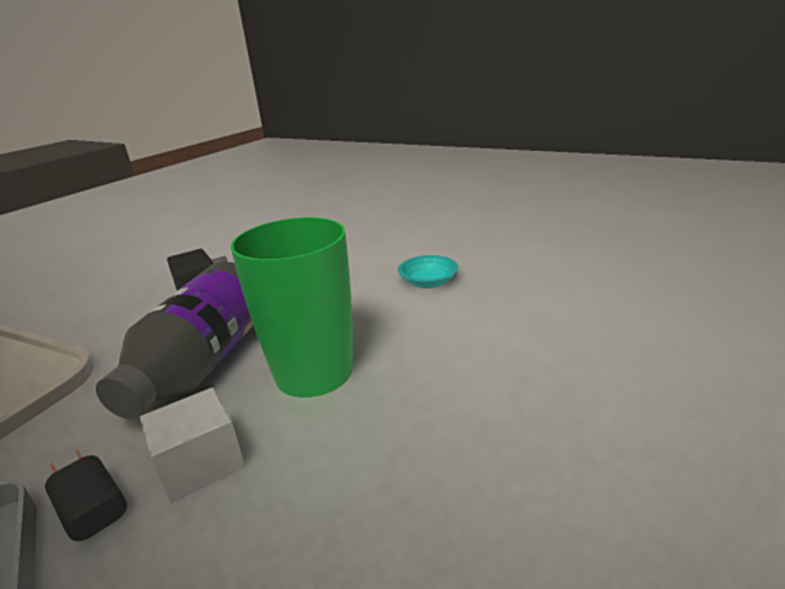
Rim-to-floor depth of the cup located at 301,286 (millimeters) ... 98
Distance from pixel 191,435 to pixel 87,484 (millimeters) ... 55
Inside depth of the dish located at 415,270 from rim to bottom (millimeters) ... 9
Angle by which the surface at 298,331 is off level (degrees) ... 86
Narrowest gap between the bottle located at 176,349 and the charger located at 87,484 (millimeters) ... 26
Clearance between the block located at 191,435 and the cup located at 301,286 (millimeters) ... 40
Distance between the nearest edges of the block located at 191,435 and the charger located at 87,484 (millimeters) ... 18
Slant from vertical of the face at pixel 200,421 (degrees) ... 90
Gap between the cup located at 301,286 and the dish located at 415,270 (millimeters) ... 100
